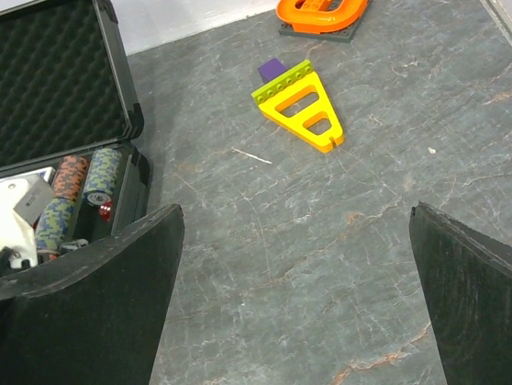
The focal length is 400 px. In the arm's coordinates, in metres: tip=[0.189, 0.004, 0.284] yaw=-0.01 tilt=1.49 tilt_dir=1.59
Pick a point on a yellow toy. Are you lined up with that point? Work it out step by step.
Yellow toy: at (297, 84)
Going straight down, the gripper lands at: (375, 343)
Offset right in the image ≈ -0.072 m
Offset up in the image ≈ 0.341 m
Image right, in the arm's axes = (cos(yaw), sin(yaw)) = (cos(-0.01), sin(-0.01)) = (1.000, -0.010)
Image up, in the arm's axes = (-sin(yaw), cos(yaw)) = (0.010, 1.000)
Move = offset right × image right + offset up × image up = -0.072 × (1.000, -0.010) + 0.341 × (0.010, 1.000) = (-0.069, 0.342) m
New position = tip + move = (0.189, 0.004) + (-0.069, 0.342) = (0.120, 0.346) m
Distance to move = √((-0.069)² + 0.342²) = 0.349 m
Lined up (within 0.02 m)? 0.349 ≥ 0.02, so no
